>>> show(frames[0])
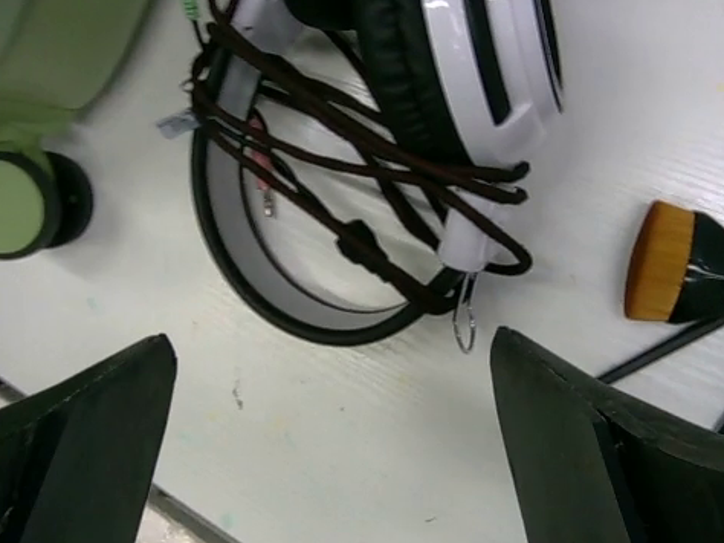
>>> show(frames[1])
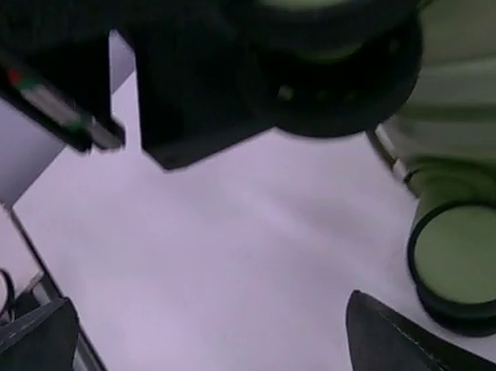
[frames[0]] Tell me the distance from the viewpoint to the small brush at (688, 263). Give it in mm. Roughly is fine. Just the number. 219
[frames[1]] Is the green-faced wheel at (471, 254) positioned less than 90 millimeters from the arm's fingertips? No.
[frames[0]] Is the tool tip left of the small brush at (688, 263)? Yes.
